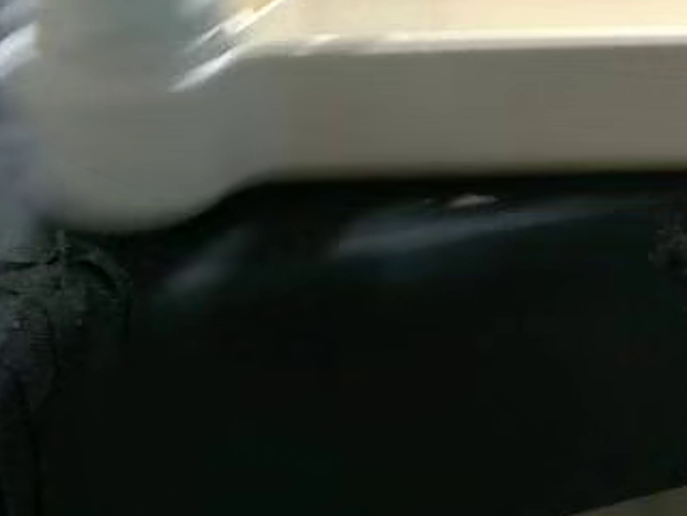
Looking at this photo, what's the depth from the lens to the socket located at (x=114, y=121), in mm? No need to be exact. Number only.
177

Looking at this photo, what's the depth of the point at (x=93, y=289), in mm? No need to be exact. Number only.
93

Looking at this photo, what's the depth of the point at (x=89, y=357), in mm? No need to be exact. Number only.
89

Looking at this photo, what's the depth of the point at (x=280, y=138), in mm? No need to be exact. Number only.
194

